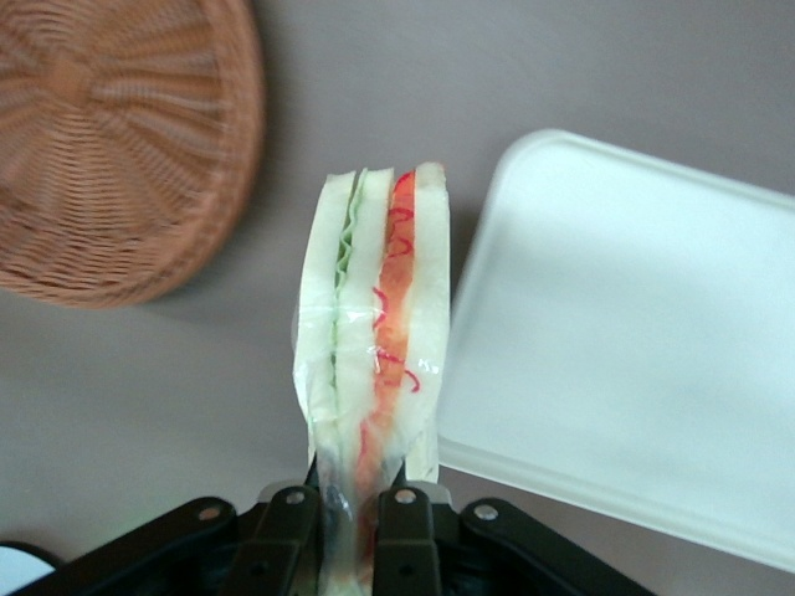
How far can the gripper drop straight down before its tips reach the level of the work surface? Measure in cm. The drop is 20.2 centimeters.
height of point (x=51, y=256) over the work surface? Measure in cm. It's 3.2 centimeters up.
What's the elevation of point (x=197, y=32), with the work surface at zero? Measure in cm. Its height is 1.6 centimeters.
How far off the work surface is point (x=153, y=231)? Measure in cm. Its height is 1.6 centimeters.
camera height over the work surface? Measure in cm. The camera is at 33.2 centimeters.
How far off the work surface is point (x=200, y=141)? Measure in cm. Its height is 1.6 centimeters.
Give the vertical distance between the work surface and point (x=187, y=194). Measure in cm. It's 1.8 centimeters up.
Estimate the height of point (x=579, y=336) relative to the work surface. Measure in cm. Its height is 0.0 centimeters.
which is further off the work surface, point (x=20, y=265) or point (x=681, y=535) It's point (x=20, y=265).
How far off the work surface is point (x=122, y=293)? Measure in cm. Its height is 5.6 centimeters.
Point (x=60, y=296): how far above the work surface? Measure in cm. Its height is 5.5 centimeters.
